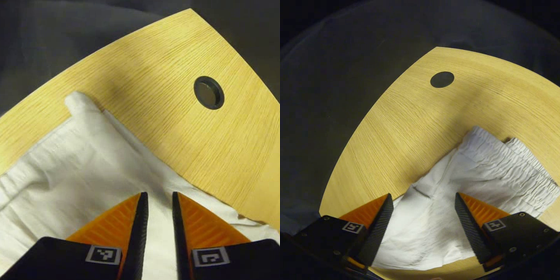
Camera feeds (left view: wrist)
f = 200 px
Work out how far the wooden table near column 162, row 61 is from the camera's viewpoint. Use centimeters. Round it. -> 25
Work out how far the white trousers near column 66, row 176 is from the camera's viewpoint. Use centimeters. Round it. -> 18
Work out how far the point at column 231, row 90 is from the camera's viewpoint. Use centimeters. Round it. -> 28
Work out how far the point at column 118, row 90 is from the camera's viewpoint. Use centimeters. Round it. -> 22
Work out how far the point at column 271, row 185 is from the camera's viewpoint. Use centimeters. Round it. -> 28
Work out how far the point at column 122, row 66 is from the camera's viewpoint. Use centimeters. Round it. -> 23
